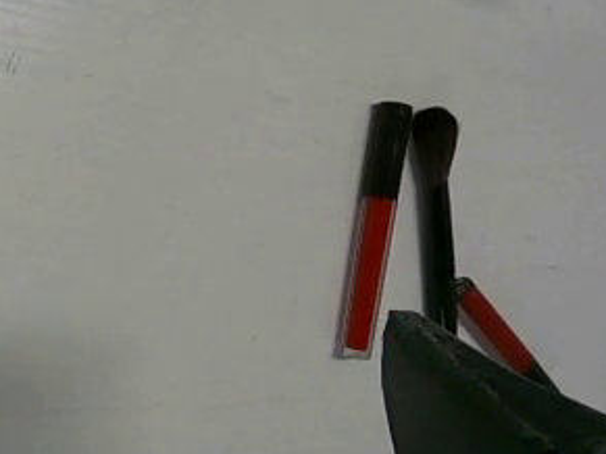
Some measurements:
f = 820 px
- which one is more distant the spot at pixel [596, 361] or the spot at pixel [388, 101]
Answer in a sentence.
- In terms of distance to the camera, between the spot at pixel [596, 361] and the spot at pixel [388, 101] the larger belongs to the spot at pixel [596, 361].
- Looking at this photo, what's the depth of the spot at pixel [82, 319], in centimeters? Answer in a sentence.
- The depth at the spot at pixel [82, 319] is 26.3 centimeters.
- If I drew a straight line from the spot at pixel [373, 223] to the spot at pixel [375, 150], how long would it be, in centimeters? Answer in a sentence.
- Taking depth into account, the spot at pixel [373, 223] and the spot at pixel [375, 150] are 2.9 centimeters apart.
- If you stretched a string from the spot at pixel [198, 417] straight to the spot at pixel [338, 307], how long would it be, in centimeters? Answer in a sentence.
- The distance separating the spot at pixel [198, 417] and the spot at pixel [338, 307] is roughly 7.6 centimeters.
- distance the spot at pixel [596, 361] and the spot at pixel [388, 101]
In centimeters, please. Answer in a sentence.
- The segment joining the spot at pixel [596, 361] and the spot at pixel [388, 101] has a length of 22.5 centimeters.
- How far does the camera sit from the spot at pixel [338, 307], in centimeters? Answer in a sentence.
- Seen from the camera, the spot at pixel [338, 307] lies at a depth of 34.0 centimeters.
